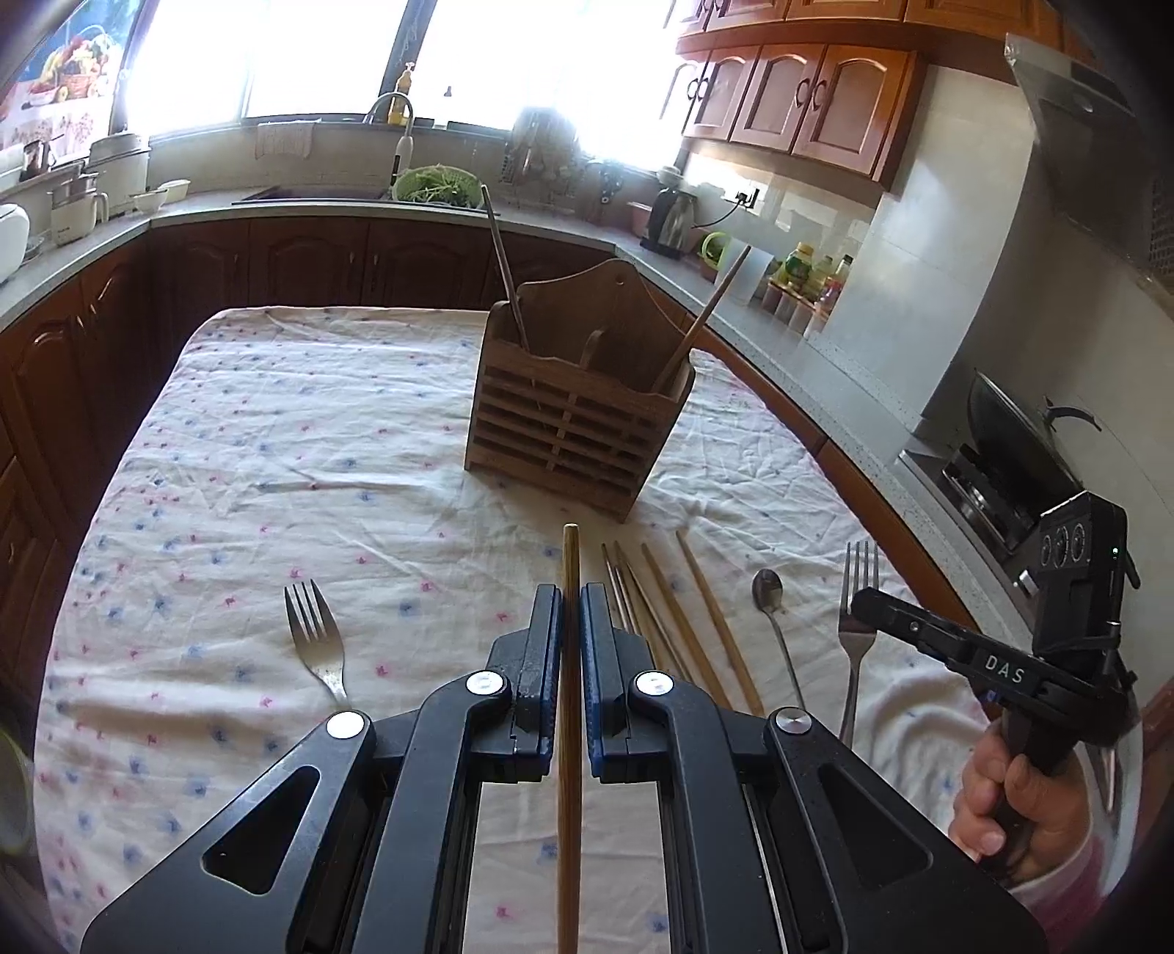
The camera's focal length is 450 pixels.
narrower than 10 in, the slatted wooden utensil holder seen at (560, 425)? (Y/N) -> Y
For the white cloth seen at (299, 445) and the metal fork seen at (315, 634), whose distance to the camera is larger? Tell me briefly. -> It's the white cloth.
